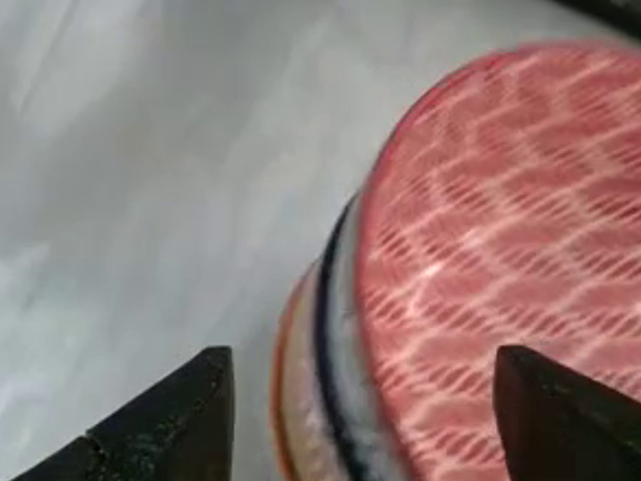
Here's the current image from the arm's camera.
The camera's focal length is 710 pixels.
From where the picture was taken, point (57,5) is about 27 centimeters away.
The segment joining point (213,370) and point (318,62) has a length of 22 centimeters.
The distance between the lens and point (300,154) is 28 centimeters.
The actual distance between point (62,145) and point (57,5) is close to 6 centimeters.
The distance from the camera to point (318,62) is 30 centimeters.
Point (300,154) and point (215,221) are 5 centimeters apart.
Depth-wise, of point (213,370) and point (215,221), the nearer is point (213,370).
